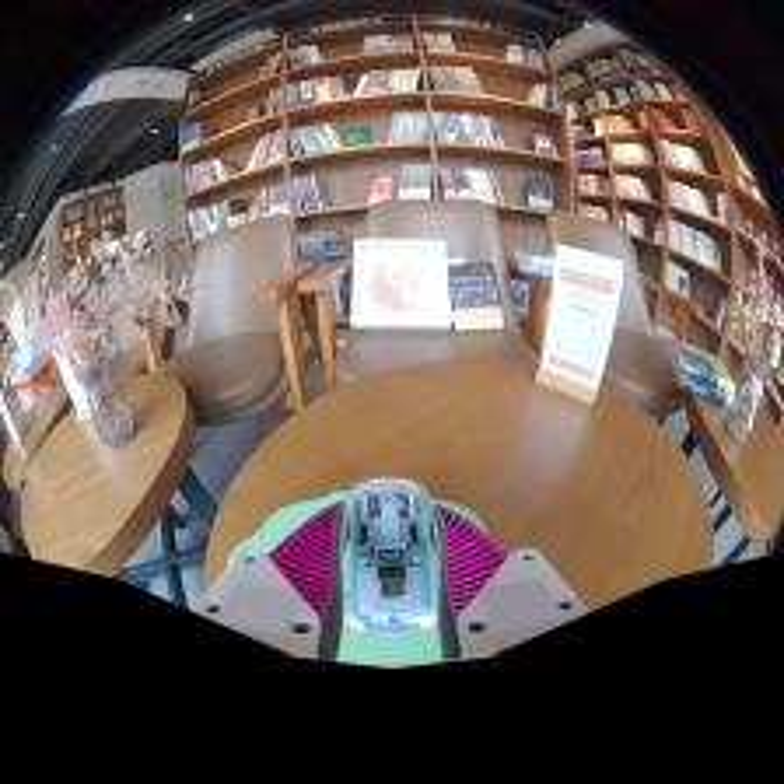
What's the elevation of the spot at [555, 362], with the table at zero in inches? roughly 1.6 inches
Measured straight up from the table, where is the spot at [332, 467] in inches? roughly 0.0 inches
